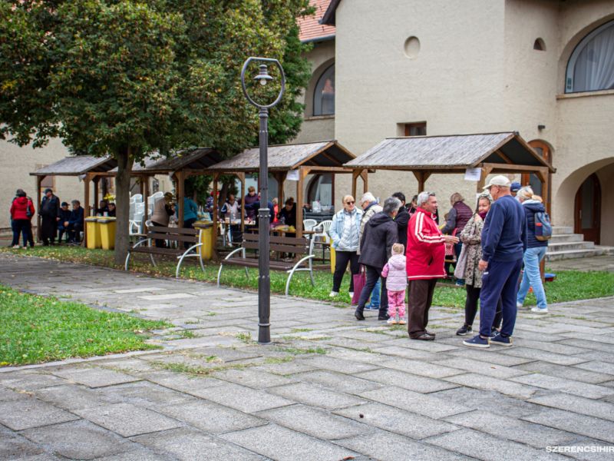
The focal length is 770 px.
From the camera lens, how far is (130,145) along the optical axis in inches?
680

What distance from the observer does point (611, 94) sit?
20.7 m

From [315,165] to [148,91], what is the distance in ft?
15.0

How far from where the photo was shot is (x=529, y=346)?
27.6 ft

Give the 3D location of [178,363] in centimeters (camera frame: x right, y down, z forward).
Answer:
(-123, 127, 737)

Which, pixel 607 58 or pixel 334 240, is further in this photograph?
pixel 607 58

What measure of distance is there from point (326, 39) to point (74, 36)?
1323cm

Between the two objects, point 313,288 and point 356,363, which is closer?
point 356,363

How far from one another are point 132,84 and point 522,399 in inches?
434

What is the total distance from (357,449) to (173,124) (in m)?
12.4

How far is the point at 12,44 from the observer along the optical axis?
1473 centimetres

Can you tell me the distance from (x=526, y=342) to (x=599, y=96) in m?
14.3

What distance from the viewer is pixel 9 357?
747 cm

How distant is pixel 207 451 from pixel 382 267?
568cm

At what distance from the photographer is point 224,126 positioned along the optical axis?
1677 centimetres

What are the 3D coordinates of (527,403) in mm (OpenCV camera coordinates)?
(1728, 1356, 6035)

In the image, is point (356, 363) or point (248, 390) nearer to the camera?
point (248, 390)

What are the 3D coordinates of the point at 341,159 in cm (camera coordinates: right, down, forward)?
(83, -169, 1834)

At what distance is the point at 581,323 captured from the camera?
10.1 m

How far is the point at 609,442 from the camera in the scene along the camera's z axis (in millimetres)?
5070

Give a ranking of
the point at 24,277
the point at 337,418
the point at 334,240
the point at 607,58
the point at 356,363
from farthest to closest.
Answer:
1. the point at 607,58
2. the point at 24,277
3. the point at 334,240
4. the point at 356,363
5. the point at 337,418

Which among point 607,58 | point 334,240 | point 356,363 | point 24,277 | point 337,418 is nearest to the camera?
point 337,418

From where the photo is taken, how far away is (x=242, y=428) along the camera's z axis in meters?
5.30
